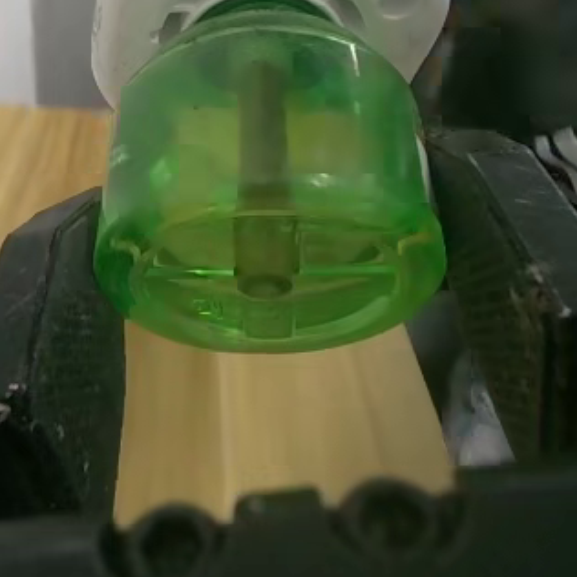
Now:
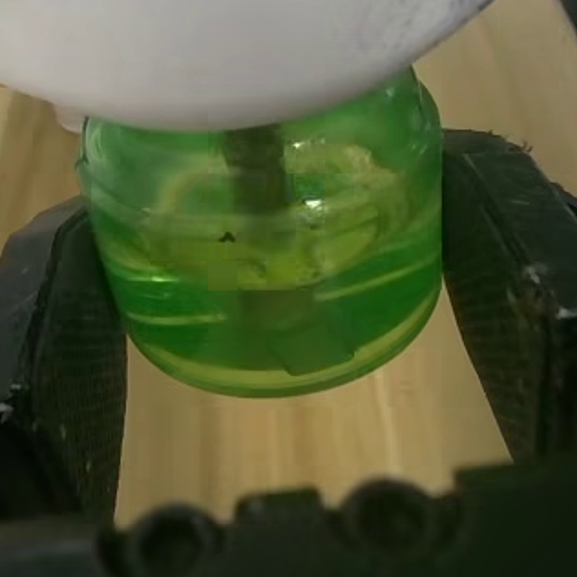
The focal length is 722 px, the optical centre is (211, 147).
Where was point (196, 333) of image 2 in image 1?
moved
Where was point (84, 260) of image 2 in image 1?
on the gripper
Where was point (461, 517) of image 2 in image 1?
on the gripper
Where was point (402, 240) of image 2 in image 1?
moved
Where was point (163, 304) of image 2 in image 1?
moved
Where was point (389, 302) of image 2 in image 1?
moved
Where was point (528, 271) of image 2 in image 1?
on the gripper
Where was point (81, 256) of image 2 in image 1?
on the gripper
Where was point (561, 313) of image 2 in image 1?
on the gripper
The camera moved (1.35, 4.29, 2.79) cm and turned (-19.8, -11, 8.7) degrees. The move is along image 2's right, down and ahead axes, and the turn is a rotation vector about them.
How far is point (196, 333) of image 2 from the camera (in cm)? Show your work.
Same point in image 1: it moved, so can't triangulate
Depth ≈ 7.9 cm
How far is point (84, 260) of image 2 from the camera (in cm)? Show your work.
Same point in image 1: it moves with the camera, so can't triangulate
Depth ≈ 8.2 cm
